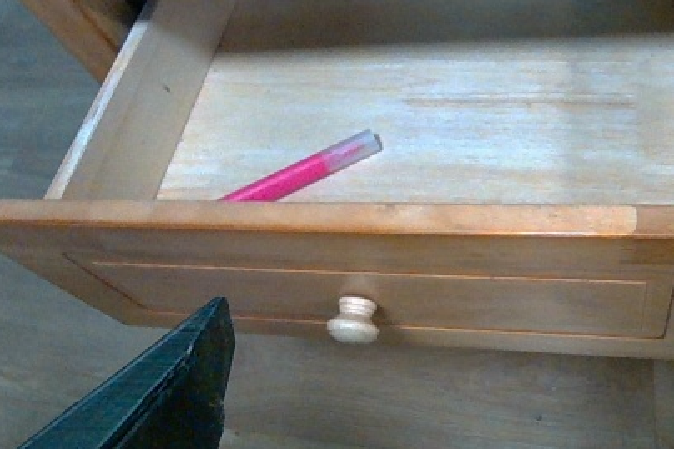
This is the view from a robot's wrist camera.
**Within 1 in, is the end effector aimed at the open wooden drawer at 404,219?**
No.

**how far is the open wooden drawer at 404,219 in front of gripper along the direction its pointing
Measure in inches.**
5.4

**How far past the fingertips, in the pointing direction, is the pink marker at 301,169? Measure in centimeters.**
27.9

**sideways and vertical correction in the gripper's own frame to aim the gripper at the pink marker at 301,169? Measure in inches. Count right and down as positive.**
[-3.7, 5.4]

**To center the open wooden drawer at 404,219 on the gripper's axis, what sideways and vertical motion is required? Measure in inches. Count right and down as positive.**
[-0.8, 3.0]

